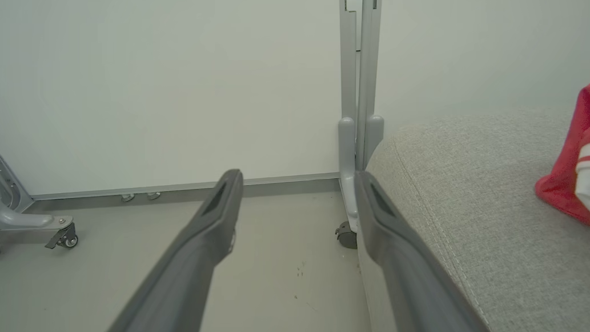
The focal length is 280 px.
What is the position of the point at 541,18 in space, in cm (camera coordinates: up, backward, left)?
(30.2, -55.2, -50.3)

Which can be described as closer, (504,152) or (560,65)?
(504,152)

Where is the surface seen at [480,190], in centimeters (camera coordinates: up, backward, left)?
(-2.2, -26.1, -17.0)

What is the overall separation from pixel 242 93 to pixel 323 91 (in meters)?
0.19

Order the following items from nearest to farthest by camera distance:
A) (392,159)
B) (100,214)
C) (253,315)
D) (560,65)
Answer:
1. (392,159)
2. (253,315)
3. (560,65)
4. (100,214)

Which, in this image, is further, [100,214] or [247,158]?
[100,214]

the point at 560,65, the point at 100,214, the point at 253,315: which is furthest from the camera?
the point at 100,214

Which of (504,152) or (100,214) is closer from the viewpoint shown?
(504,152)

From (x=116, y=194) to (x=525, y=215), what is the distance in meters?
0.93

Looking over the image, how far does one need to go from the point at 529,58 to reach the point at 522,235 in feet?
1.91

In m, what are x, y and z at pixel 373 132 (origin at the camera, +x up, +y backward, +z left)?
(0.081, -0.680, -0.188)

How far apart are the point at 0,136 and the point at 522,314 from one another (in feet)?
3.56

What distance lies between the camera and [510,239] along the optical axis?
0.21m

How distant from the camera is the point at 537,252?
0.20 m

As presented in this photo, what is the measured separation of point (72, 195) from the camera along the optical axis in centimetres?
81.2

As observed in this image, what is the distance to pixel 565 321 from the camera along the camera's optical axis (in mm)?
164

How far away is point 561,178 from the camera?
0.21m

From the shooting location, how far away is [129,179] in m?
0.78

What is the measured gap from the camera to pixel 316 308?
1.763 ft

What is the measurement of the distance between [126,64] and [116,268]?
481 millimetres

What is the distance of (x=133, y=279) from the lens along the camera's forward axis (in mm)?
628

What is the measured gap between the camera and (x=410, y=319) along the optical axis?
6.4 centimetres

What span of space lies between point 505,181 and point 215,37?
56.1 cm
